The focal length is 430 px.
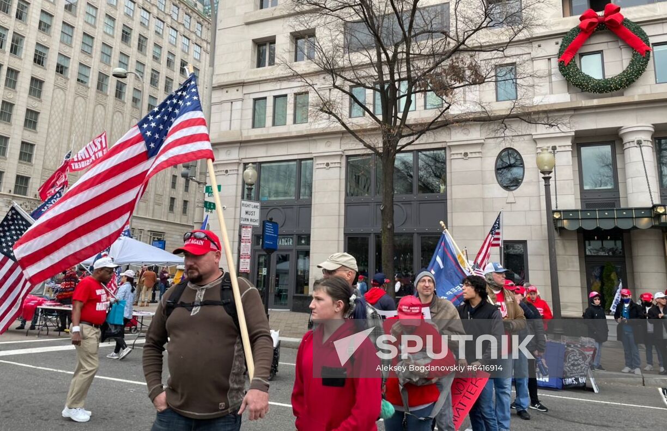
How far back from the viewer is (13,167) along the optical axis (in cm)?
4075

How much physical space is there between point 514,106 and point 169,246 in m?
48.8

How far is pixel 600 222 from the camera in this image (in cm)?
1573

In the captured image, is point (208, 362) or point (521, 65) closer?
point (208, 362)

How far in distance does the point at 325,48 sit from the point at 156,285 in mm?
19371

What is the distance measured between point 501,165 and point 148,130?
16.7 metres

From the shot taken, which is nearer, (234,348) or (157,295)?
(234,348)

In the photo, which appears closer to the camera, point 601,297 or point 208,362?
point 208,362

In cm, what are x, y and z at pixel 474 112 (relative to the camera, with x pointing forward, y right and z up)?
(1759, 579, 423)

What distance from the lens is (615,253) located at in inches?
667

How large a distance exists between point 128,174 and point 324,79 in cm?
1799

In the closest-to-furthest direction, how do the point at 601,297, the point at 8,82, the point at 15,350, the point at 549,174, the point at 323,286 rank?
1. the point at 323,286
2. the point at 15,350
3. the point at 549,174
4. the point at 601,297
5. the point at 8,82

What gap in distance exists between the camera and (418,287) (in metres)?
4.70

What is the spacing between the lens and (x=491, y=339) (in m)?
4.84

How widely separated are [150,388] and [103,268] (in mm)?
3930

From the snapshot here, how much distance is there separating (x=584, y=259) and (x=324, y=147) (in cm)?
1243

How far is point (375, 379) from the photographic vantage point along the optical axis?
2.61m

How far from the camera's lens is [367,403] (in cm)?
253

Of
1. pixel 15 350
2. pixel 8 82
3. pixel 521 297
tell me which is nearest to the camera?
pixel 521 297

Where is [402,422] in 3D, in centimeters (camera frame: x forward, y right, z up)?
(366, 59, -177)

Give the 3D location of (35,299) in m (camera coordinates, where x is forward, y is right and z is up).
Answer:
(14.34, -9.95, -2.79)

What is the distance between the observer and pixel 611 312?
15.4 meters

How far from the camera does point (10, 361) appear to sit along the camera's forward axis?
8.89 meters
